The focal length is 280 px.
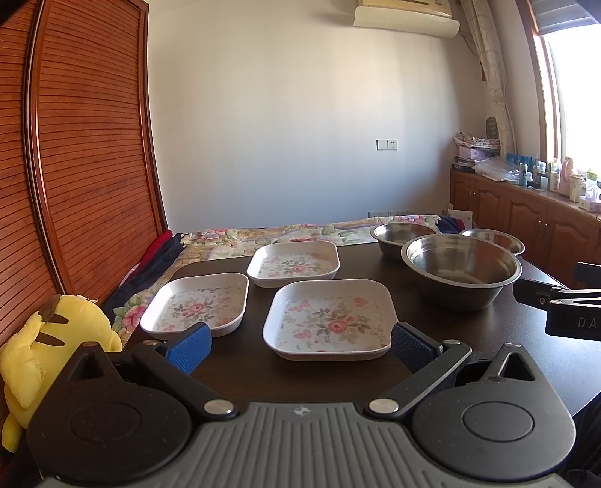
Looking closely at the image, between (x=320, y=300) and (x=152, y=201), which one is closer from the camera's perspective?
(x=320, y=300)

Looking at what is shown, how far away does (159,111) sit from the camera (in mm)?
1840

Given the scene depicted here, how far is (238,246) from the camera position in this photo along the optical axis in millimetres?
1350

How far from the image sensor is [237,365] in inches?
10.93

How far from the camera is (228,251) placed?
126.5cm

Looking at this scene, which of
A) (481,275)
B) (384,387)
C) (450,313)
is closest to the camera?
(384,387)

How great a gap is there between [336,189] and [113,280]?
1726mm

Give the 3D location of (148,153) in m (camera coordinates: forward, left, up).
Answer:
(1.106, 0.735, 0.510)

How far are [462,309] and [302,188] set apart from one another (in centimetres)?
194.7

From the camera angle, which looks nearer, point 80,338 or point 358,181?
point 80,338

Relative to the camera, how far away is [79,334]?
483 mm

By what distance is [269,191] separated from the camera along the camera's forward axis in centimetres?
215.1

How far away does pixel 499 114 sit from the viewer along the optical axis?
4.999 feet

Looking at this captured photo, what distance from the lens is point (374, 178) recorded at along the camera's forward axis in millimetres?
2116

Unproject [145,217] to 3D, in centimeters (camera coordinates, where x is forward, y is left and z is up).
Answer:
(112.4, 72.4, 20.0)

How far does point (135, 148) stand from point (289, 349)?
1190 millimetres

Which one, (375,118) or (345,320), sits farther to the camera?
(375,118)

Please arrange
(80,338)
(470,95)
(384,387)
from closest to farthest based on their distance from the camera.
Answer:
(384,387)
(80,338)
(470,95)

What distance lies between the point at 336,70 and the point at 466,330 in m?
2.15

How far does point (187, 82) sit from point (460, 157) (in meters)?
2.28

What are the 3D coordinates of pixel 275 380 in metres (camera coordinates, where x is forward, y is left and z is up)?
(0.255, 0.028, -0.116)

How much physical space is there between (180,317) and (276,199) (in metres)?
1.90

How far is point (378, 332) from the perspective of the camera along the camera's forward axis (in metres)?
0.30
